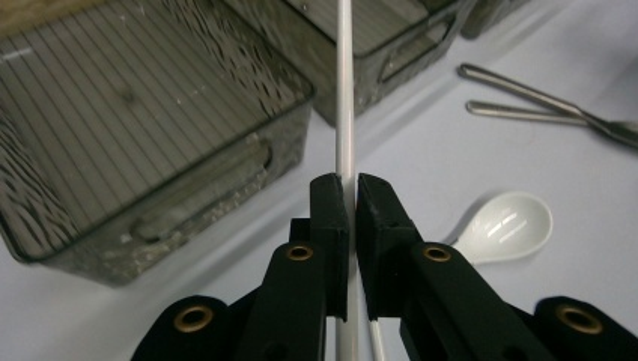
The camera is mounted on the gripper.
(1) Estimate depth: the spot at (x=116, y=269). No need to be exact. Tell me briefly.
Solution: Depth: 18 cm.
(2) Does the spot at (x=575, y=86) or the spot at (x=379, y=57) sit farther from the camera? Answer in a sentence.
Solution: The spot at (x=575, y=86) sits farther back.
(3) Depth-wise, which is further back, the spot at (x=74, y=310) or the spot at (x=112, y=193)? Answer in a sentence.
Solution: The spot at (x=112, y=193) is farther.
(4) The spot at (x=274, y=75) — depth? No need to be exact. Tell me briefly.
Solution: Looks like 21 cm.
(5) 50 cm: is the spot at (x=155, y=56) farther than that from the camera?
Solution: no
